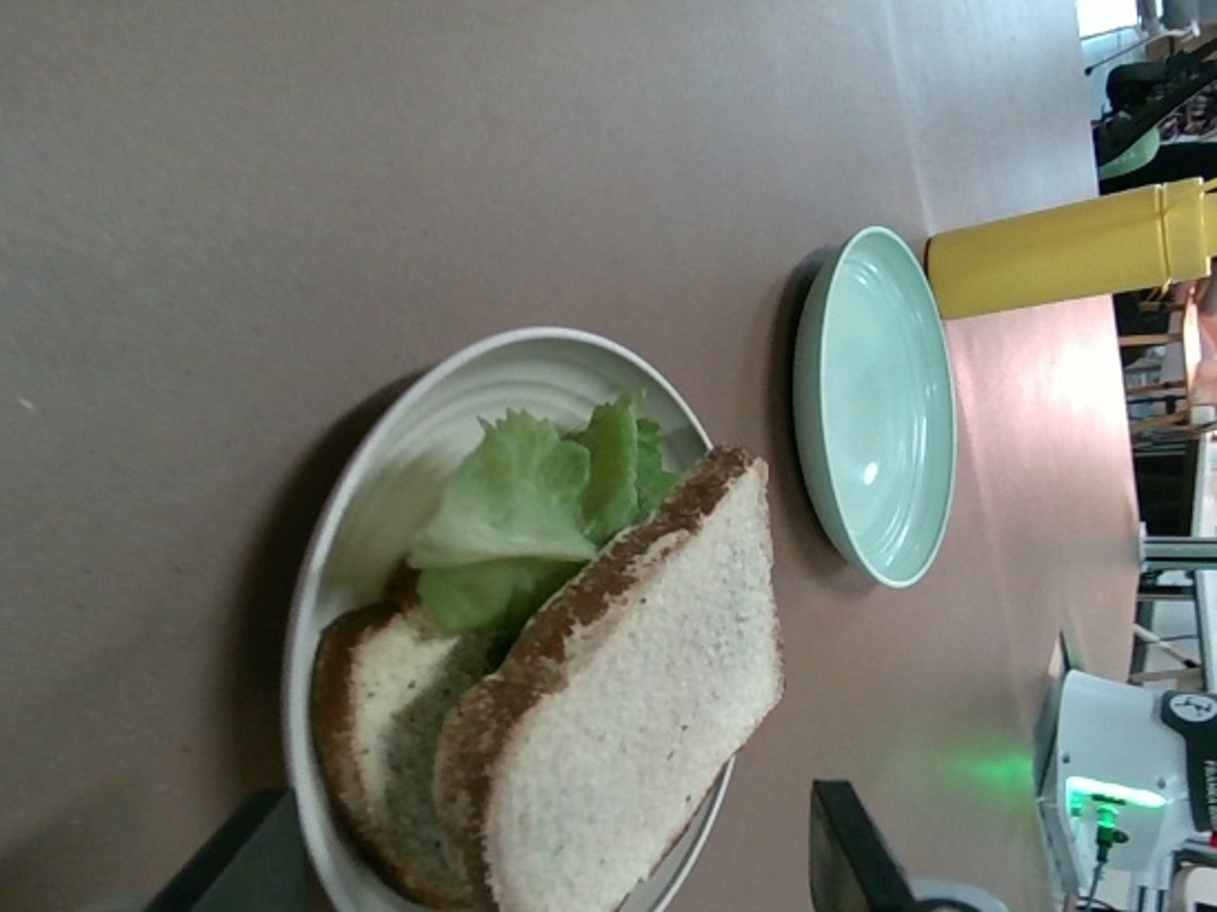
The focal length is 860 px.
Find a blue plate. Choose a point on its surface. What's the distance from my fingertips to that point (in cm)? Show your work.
Where the fingertips would meet: at (561, 802), depth ≈ 16.4 cm
Blue plate: at (878, 440), depth ≈ 52.0 cm
Forward = object depth - fingertip depth = 52.0 - 16.4 = 35.6 cm
Right of the fingertips ≈ 16.9 cm
Down from the fingertips ≈ -8.5 cm
Total distance = √(forward² + right² + down²) = √(35.6² + 16.9² + (-8.5)²) = 40.3 cm
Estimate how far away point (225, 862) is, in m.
0.123
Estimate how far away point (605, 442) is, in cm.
24.2
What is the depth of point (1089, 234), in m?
0.545
